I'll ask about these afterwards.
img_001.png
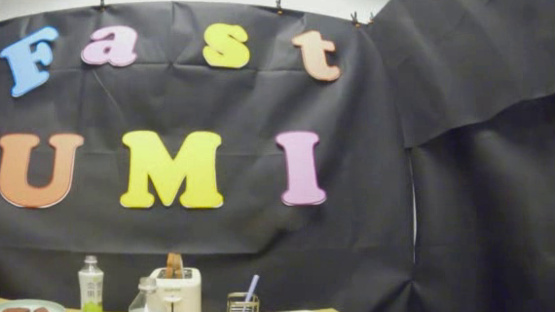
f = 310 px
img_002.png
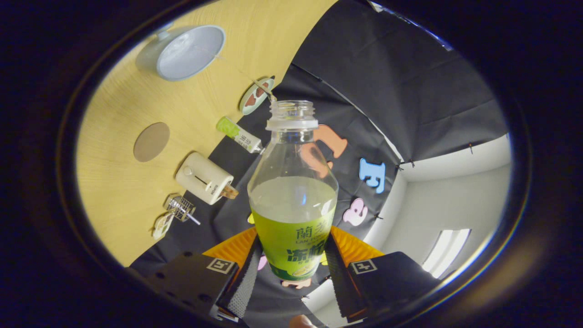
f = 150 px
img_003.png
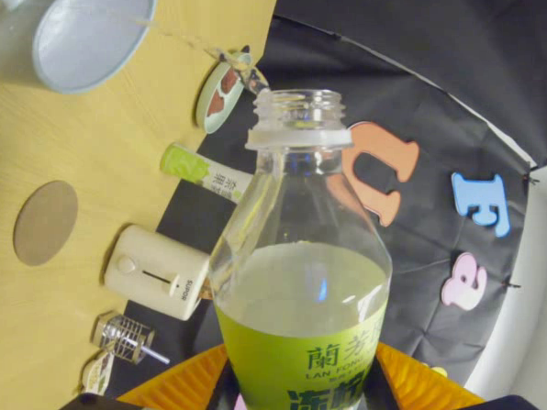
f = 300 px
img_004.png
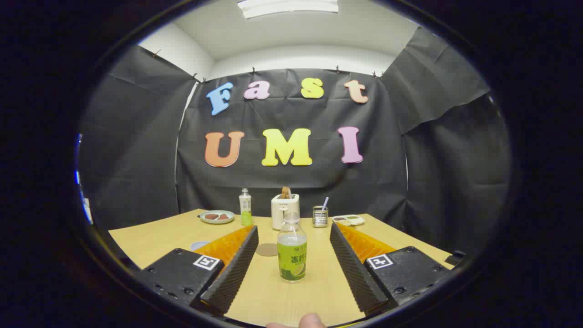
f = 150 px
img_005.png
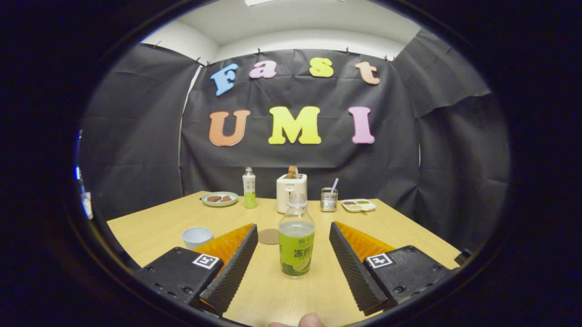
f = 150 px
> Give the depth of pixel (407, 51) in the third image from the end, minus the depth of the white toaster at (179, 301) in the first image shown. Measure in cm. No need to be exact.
26 centimeters.
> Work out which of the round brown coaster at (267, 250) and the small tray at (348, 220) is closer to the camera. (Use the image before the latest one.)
The round brown coaster.
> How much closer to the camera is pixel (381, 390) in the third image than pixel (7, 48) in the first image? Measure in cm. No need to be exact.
84 centimeters.
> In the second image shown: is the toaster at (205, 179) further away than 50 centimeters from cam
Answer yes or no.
No.
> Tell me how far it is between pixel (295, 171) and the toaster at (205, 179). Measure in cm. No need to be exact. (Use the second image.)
42 centimeters.
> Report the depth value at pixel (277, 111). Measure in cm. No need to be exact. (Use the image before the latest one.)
102 centimeters.
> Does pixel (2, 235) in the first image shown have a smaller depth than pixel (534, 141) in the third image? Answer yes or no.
Yes.
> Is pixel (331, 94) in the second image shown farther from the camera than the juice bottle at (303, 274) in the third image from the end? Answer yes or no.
Yes.
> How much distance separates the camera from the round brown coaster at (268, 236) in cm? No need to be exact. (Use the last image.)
39 centimeters.
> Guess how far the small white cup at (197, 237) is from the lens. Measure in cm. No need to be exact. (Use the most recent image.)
24 centimeters.
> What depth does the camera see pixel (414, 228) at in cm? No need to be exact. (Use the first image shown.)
105 centimeters.
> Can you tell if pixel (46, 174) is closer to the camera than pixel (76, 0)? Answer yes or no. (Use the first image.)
Yes.
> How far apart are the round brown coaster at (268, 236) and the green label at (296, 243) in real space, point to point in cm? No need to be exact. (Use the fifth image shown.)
26 centimeters.
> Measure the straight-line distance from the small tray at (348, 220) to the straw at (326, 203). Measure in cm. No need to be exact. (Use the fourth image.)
16 centimeters.
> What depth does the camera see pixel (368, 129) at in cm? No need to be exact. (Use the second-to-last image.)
93 centimeters.
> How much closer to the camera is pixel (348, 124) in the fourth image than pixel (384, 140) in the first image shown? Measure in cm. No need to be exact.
17 centimeters.
